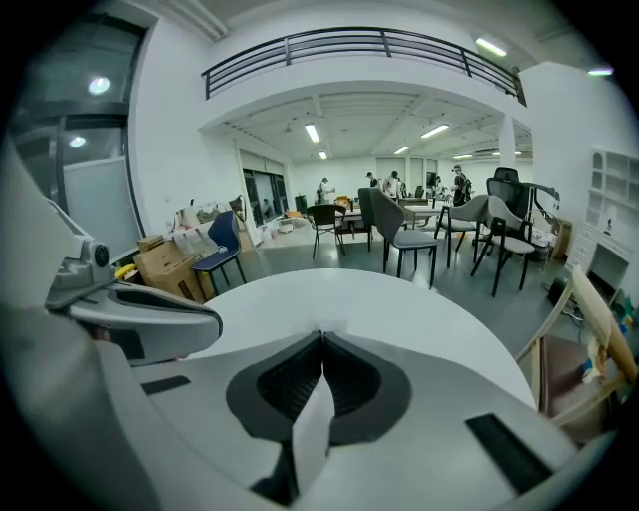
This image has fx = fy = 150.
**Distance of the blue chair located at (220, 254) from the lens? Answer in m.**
1.399 m

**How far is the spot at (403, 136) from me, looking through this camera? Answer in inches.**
149.3 in

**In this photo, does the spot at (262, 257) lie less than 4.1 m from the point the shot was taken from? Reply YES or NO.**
YES

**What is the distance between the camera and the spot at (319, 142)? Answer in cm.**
445.1 cm

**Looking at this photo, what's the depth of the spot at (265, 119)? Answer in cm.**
255.4 cm

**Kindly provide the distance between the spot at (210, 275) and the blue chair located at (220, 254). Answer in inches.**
13.8 in

